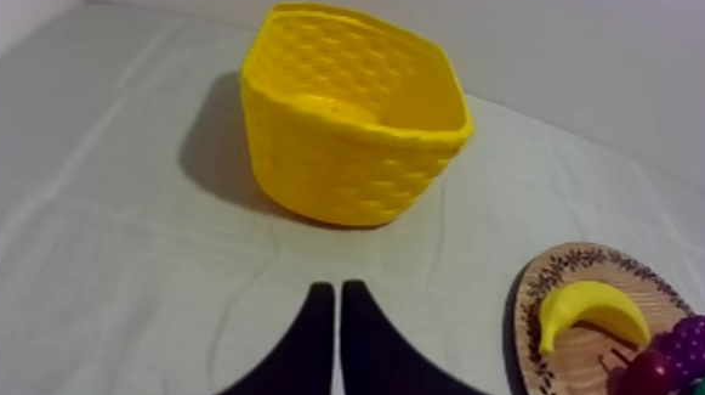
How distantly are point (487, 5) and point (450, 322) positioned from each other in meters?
0.492

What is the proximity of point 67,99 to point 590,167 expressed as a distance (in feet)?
2.431

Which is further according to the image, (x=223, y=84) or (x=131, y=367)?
(x=223, y=84)

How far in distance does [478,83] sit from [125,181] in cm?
55.3

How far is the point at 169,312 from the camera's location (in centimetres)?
29.6

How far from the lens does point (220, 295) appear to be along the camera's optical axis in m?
0.322

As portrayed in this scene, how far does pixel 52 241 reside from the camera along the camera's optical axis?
307mm

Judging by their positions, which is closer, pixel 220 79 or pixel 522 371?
pixel 522 371

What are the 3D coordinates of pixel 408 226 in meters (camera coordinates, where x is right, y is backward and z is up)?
(0.053, -0.444, -0.027)

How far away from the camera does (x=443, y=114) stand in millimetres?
430

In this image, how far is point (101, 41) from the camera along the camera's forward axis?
1.832ft

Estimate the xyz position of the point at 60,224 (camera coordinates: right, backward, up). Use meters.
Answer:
(-0.233, -0.322, -0.020)

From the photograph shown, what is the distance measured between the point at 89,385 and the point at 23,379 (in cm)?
4.5

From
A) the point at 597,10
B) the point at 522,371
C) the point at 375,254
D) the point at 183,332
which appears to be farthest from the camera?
the point at 597,10

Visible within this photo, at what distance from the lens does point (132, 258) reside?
32.2cm

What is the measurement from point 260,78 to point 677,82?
72.5 cm

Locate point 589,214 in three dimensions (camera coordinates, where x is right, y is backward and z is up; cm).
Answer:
(31.4, -56.6, -2.0)

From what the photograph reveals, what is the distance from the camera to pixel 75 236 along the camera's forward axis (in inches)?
12.55

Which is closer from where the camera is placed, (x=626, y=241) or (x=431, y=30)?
(x=626, y=241)

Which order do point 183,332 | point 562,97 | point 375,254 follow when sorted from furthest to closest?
point 562,97 > point 375,254 > point 183,332

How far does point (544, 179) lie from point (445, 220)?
0.217 meters

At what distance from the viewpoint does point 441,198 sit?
1.625 feet

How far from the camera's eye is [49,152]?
37.7cm
